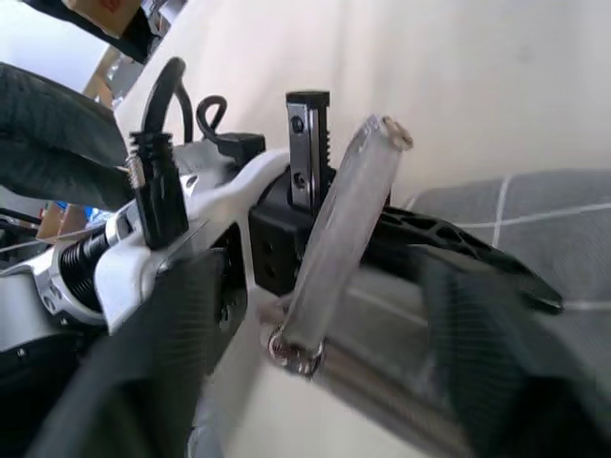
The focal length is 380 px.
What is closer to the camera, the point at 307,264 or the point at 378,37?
the point at 307,264

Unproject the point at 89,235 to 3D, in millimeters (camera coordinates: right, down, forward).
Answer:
(-136, 4, 241)

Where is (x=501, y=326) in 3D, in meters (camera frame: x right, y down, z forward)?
(0.036, 0.017, 0.066)

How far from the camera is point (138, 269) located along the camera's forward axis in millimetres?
108

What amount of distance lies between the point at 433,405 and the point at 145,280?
0.268ft

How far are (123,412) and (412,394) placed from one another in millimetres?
64

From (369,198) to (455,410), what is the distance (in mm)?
53

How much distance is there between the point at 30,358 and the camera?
247 mm

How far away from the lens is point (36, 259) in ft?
0.85

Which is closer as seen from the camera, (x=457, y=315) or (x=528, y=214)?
(x=457, y=315)

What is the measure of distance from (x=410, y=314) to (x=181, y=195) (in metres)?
0.08

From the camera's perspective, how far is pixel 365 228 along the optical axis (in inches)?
4.00

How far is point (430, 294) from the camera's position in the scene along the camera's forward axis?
8.8 centimetres

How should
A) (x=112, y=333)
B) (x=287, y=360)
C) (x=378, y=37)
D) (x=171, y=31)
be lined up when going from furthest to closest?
(x=171, y=31)
(x=378, y=37)
(x=287, y=360)
(x=112, y=333)

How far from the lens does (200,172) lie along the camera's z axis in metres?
0.19

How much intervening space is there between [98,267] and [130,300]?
18mm

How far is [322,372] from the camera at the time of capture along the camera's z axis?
0.323 feet

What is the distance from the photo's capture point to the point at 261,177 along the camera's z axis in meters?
0.15

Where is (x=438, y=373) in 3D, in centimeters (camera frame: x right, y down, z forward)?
(3.1, 3.2, 8.4)

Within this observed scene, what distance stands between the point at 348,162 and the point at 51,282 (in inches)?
8.86

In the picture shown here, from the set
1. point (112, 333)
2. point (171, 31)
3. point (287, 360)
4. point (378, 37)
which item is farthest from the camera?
point (171, 31)

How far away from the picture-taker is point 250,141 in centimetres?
18.1

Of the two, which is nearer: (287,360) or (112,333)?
(112,333)
